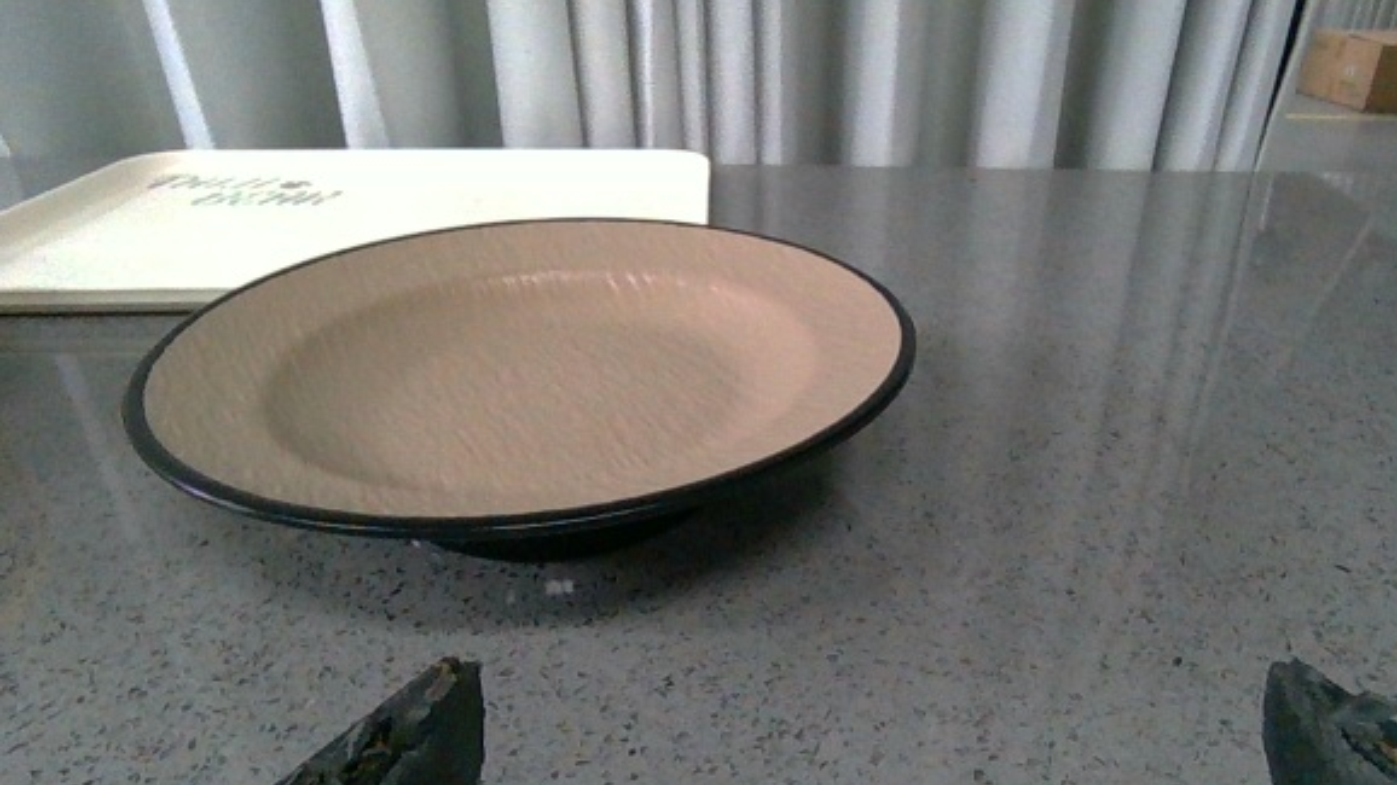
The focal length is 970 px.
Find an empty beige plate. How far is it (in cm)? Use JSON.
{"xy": [520, 365], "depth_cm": 33.0}
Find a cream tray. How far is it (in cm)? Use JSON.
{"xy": [146, 245], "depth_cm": 50.7}
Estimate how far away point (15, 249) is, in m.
0.49
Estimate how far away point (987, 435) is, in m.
0.34
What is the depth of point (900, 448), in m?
0.33
